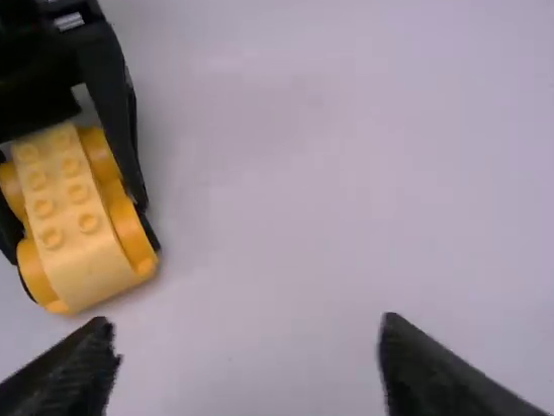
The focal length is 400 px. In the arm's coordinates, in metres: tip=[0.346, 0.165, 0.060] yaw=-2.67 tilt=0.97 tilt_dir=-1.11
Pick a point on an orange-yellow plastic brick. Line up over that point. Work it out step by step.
Orange-yellow plastic brick: pixel (86, 250)
Where the gripper would land: (245, 376)
Offset right in the image ≈ -0.070 m
Offset up in the image ≈ 0.048 m
Image right, in the arm's axes = (cos(yaw), sin(yaw)) = (cos(-2.67), sin(-2.67)) = (-0.891, -0.454)
Image up, in the arm's axes = (-sin(yaw), cos(yaw)) = (0.454, -0.891)
Move = offset right × image right + offset up × image up = -0.070 × (-0.891, -0.454) + 0.048 × (0.454, -0.891) = (0.084, -0.011) m
New position = tip + move = (0.346, 0.165) + (0.084, -0.011) = (0.430, 0.154) m
Distance to move = √(0.084² + (-0.011)²) = 0.085 m
Already lined up (within 0.02 m)? 0.085 ≥ 0.02, so no
